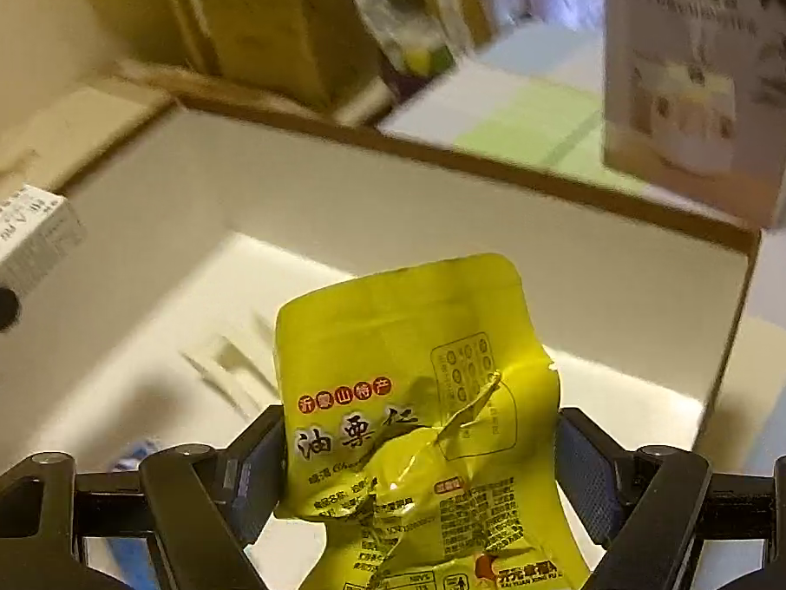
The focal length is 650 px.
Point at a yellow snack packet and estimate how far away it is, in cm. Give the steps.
Position in the image: (417, 378)
Edge pixels: (288, 458), (557, 418)
Span in pixels = √((557 - 288)² + (458 - 418)²) = 272 px
Physical span ≈ 5.0 cm
Depth = focal length × physical span / span in pixels = 650 × 5.0 / 272 = 11.9 cm
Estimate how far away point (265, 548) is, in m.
0.271
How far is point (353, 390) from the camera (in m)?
0.115
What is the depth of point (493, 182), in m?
0.274
